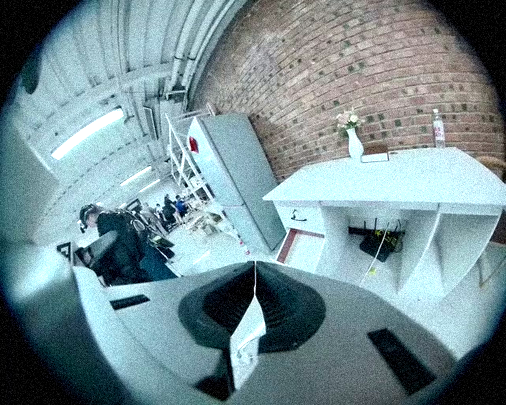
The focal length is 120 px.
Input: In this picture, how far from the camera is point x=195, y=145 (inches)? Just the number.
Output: 39.6
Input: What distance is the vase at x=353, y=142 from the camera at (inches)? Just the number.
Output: 24.2
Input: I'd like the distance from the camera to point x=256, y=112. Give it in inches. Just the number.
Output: 42.5
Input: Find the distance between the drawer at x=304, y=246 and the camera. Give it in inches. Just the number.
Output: 32.3
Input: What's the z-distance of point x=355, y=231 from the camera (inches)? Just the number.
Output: 36.6
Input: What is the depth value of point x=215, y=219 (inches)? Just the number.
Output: 97.5
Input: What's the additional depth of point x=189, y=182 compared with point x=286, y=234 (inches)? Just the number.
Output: 26.0
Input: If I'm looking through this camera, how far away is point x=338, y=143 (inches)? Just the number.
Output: 29.3
